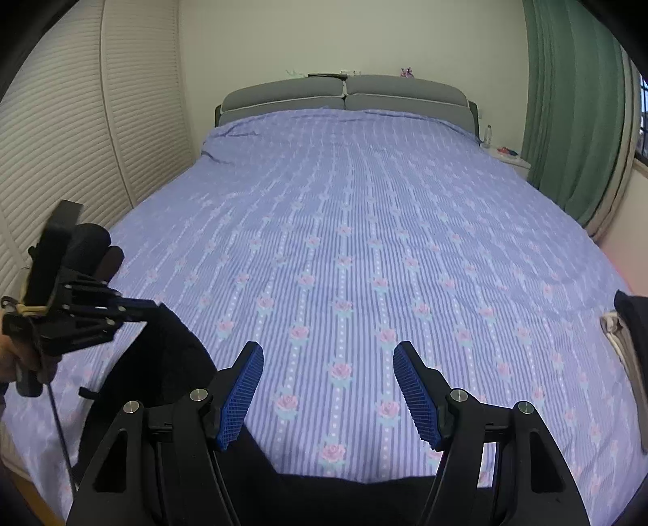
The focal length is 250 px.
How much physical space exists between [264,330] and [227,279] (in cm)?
12.1

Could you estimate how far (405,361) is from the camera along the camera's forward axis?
0.093 m

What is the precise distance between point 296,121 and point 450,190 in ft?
3.241

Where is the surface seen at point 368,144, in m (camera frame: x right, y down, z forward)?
(0.175, -0.566, 0.936)

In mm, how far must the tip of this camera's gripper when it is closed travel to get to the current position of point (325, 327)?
167

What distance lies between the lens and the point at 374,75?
1.289m

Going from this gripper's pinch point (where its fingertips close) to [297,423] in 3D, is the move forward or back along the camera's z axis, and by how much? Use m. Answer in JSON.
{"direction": "forward", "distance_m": 0.086}

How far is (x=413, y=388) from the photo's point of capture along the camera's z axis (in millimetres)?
82

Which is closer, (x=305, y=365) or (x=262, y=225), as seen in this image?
(x=305, y=365)

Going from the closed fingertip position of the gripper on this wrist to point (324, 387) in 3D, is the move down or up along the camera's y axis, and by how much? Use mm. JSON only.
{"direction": "down", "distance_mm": 77}

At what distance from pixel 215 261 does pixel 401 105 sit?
153.5 centimetres

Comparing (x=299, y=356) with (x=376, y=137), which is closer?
(x=299, y=356)

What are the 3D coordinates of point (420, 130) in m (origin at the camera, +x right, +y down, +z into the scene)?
(0.508, -0.804, 1.116)

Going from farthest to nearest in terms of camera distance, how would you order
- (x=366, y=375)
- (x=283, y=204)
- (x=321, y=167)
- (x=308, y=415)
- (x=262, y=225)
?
1. (x=321, y=167)
2. (x=283, y=204)
3. (x=262, y=225)
4. (x=366, y=375)
5. (x=308, y=415)

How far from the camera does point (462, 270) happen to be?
0.357 m

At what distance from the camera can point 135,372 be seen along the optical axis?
206 mm

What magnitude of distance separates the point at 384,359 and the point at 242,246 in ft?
1.014

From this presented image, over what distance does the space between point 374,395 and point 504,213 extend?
0.577 meters

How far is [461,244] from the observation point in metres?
0.409

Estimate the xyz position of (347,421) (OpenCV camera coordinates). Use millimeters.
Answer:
(20, 139, 215)

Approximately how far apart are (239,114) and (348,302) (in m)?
1.690

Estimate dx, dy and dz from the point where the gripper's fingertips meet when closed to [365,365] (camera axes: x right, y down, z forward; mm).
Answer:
(40, 58, 128)

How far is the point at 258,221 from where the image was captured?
485 mm

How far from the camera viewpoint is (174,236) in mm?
483

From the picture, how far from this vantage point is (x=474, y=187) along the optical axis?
628 mm

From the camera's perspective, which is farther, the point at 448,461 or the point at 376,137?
the point at 376,137

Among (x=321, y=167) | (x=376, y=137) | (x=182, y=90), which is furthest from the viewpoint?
(x=182, y=90)
